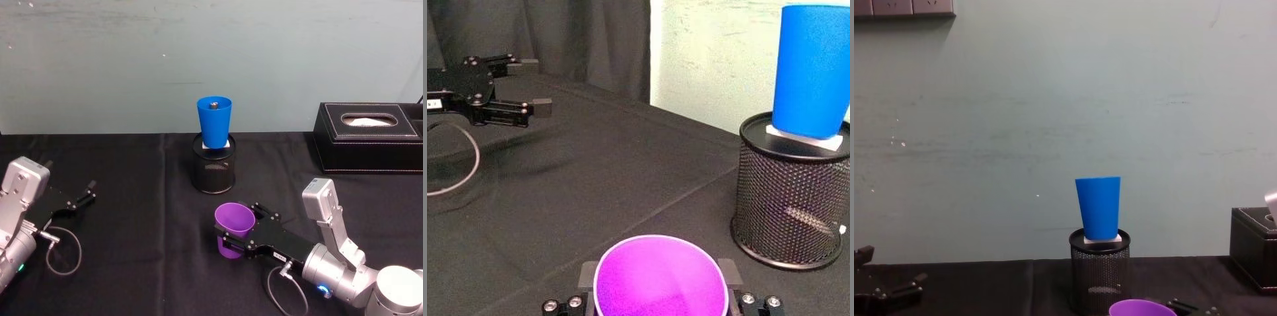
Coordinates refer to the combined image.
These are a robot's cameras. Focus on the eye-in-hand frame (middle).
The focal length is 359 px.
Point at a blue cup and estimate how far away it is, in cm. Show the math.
Location: (825, 67)
Edges: (819, 145), (835, 4)
Span in the image = √((835 - 819)² + (145 - 4)²) = 142 px
True span ≈ 9.1 cm
Distance from the camera = focal length × true span / span in the image = 359 × 9.1 / 142 = 23.0 cm
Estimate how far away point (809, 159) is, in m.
0.229
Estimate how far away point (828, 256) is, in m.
0.275
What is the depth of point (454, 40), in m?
0.738
